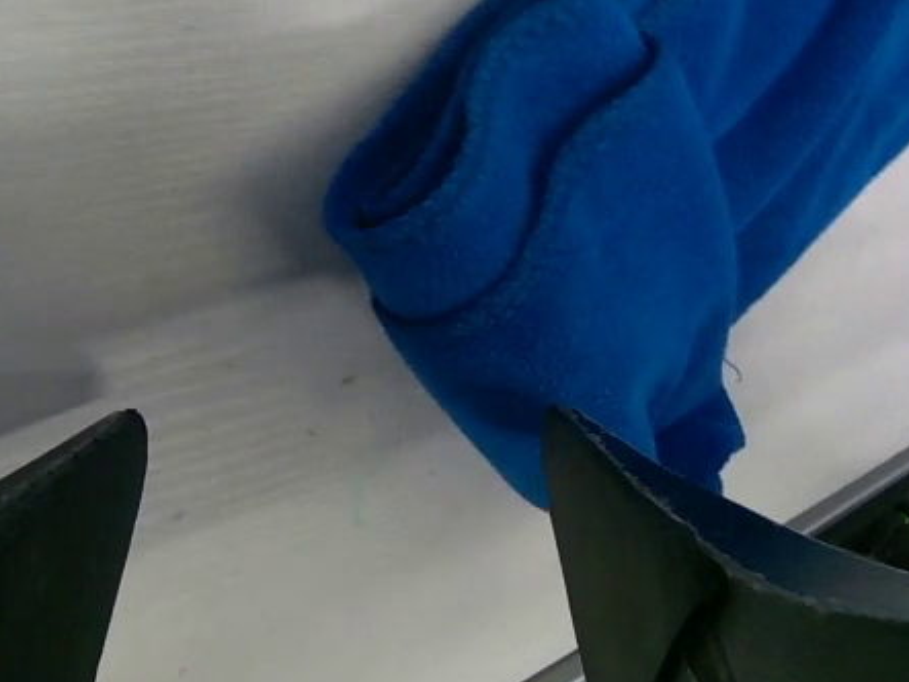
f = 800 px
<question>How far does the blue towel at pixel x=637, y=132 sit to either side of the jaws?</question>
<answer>right by 0.060 m</answer>
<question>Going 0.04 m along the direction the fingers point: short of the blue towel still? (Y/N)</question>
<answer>Y</answer>
